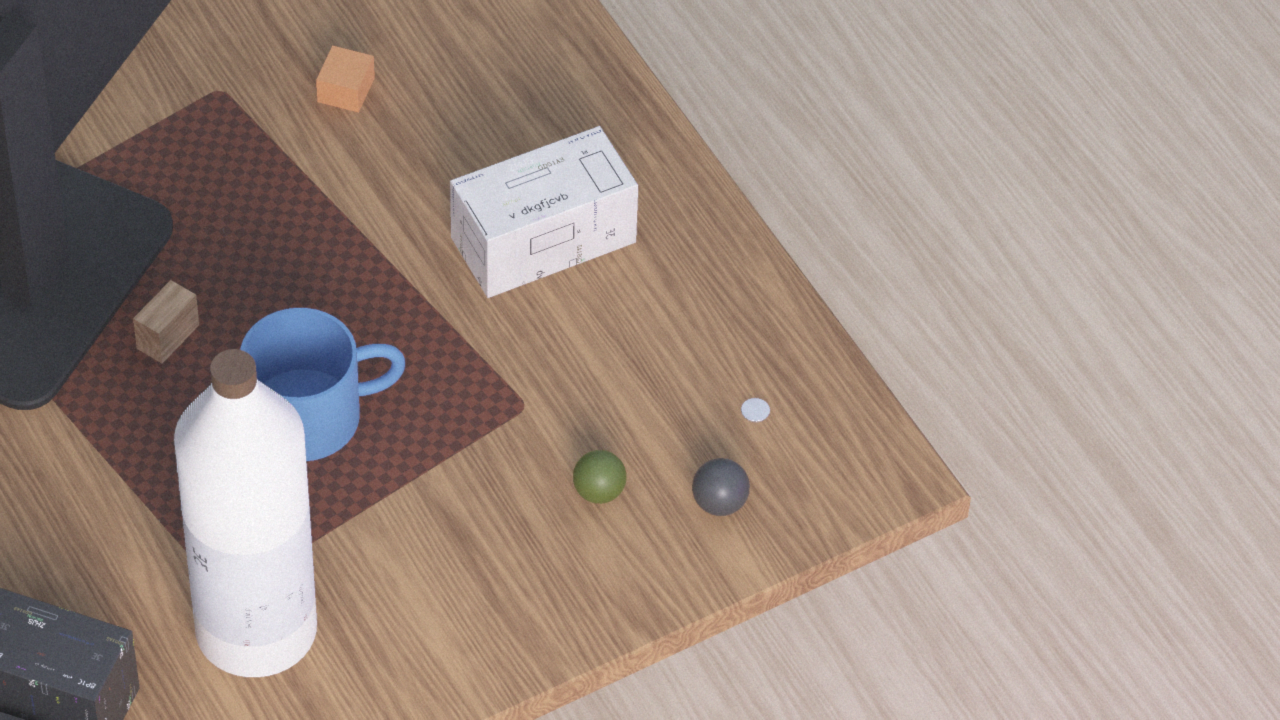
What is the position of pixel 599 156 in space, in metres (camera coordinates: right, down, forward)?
(-0.031, -0.156, 3.168)

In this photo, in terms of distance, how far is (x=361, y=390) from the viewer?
3.088 m

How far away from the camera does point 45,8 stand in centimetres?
302.3

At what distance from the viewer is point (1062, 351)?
13.846 feet

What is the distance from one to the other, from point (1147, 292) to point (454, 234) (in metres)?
1.268

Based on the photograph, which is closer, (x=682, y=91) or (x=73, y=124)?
(x=73, y=124)

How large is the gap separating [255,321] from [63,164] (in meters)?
0.214

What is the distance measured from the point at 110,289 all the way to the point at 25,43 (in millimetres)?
270

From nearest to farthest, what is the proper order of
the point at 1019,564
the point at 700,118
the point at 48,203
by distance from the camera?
the point at 48,203 < the point at 1019,564 < the point at 700,118

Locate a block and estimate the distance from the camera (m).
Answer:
(345, 79), 3.266 m

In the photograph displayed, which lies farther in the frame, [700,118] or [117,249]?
[700,118]

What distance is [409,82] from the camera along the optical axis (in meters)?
3.302

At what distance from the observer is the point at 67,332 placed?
3128mm

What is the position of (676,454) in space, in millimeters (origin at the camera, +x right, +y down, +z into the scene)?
(27, 71, 3086)

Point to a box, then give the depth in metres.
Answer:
(543, 211), 3.133 metres

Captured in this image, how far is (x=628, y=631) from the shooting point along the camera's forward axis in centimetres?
299.0

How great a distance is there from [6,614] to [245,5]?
0.662 meters

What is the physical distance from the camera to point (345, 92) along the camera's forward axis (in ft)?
10.717

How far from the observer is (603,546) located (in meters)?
3.034
